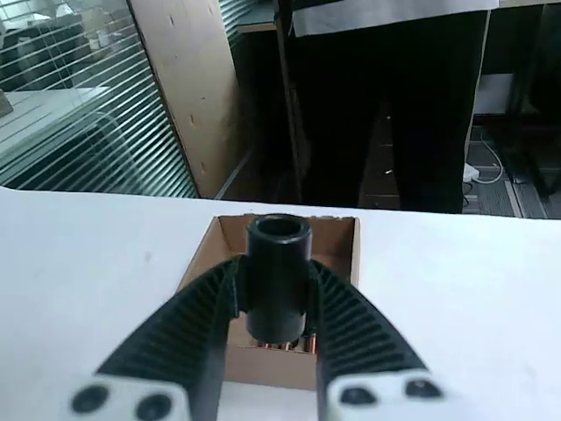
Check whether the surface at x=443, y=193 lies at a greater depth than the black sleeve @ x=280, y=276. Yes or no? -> Yes
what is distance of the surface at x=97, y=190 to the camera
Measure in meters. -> 0.994 m
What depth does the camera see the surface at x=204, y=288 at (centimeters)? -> 11.6 cm
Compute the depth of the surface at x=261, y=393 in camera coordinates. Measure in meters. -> 0.315 m
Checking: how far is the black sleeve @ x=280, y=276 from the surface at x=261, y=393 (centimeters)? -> 22.7 cm
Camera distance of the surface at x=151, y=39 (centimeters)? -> 106.4 cm
